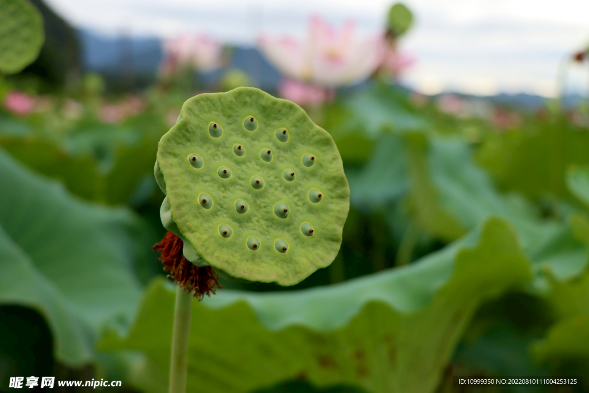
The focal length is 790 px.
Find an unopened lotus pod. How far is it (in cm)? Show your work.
Location: (252, 188)
Endpoints: (183, 106), (321, 266)
Size in pixels = sqrt((321 - 183)^2 + (266 - 106)^2) = 211 px
Real size: about 9.2 cm
Distance from the camera = focal length * real size / size in pixels = 790 * 9.2 / 211 = 34.4 cm
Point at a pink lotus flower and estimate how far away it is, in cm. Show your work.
Location: (325, 55)
Endpoints: (262, 50), (382, 56)
Size in pixels = sqrt((382 - 262)^2 + (56 - 50)^2) = 120 px
Real size: about 19.6 cm
Distance from the camera = focal length * real size / size in pixels = 790 * 19.6 / 120 = 129.0 cm
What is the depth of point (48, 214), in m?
0.971
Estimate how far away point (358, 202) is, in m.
1.457
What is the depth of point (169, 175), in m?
0.332
